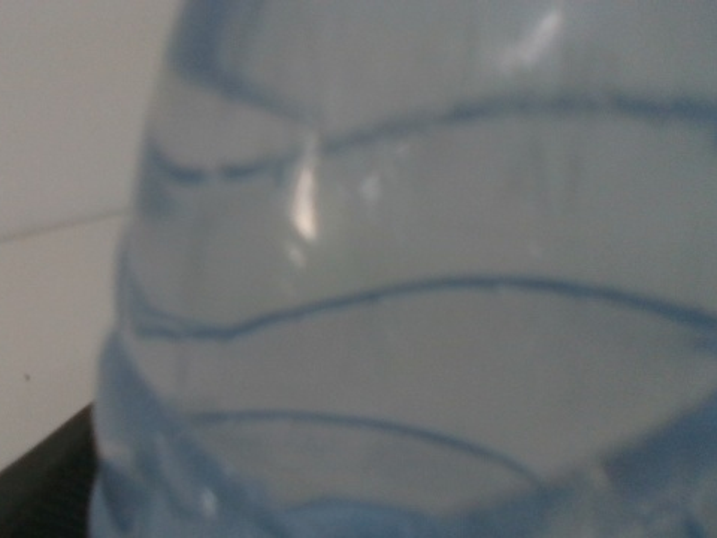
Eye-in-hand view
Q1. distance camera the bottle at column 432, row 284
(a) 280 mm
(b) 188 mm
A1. a

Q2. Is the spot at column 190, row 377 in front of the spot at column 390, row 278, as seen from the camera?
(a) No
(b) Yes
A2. b

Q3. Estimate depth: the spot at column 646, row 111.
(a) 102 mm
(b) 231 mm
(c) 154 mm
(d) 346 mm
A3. d

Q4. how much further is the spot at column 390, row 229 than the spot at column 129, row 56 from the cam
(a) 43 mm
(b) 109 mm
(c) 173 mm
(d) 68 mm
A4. a

